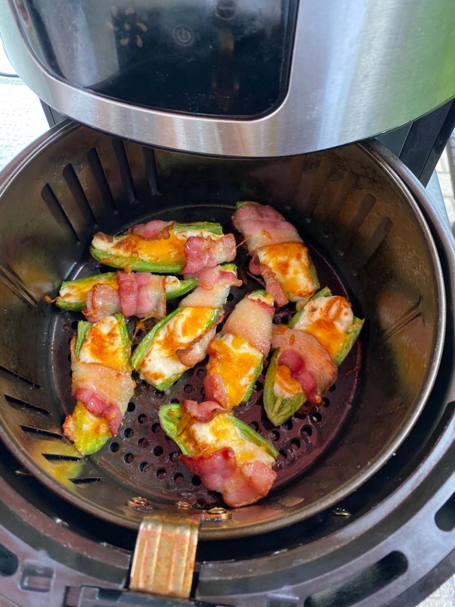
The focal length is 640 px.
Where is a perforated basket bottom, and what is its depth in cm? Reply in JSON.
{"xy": [145, 432], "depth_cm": 35.5}
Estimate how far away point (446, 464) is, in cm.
26.7
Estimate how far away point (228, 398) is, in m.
0.345
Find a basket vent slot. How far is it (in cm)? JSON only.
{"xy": [124, 170], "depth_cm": 37.3}
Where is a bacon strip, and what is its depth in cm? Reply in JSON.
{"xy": [232, 476], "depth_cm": 32.5}
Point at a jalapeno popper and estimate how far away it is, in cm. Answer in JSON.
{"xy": [121, 294], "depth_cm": 36.8}
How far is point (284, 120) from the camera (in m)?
0.257
